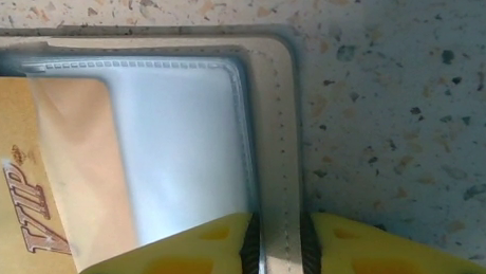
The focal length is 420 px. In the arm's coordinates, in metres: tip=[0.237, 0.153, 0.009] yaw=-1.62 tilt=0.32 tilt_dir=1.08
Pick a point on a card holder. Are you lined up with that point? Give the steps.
Card holder: at (189, 139)
Spot straight below the gripper: (281, 228)
Error right in the image ≈ -0.020 m
Error up in the image ≈ 0.021 m
Image right, in the arm's axes = (cos(yaw), sin(yaw)) = (cos(-1.62), sin(-1.62)) = (-0.049, -0.999)
Image up, in the arm's axes = (-sin(yaw), cos(yaw)) = (0.999, -0.049)
Move = error right × image right + error up × image up = -0.020 × (-0.049, -0.999) + 0.021 × (0.999, -0.049) = (0.022, 0.019) m
Target = tip + move = (0.237, 0.153) + (0.022, 0.019) = (0.259, 0.172) m
Distance to move = √(0.022² + 0.019²) = 0.029 m
Lined up (within 0.02 m)? 0.029 ≥ 0.02, so no
